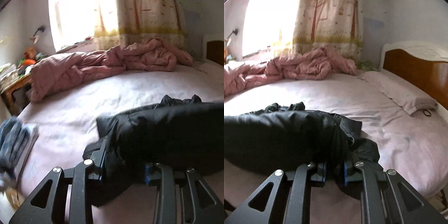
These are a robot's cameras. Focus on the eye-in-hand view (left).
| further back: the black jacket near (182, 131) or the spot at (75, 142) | The spot at (75, 142) |
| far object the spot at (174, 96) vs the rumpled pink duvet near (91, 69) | The rumpled pink duvet near (91, 69) |
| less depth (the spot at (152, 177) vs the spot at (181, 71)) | The spot at (152, 177) |
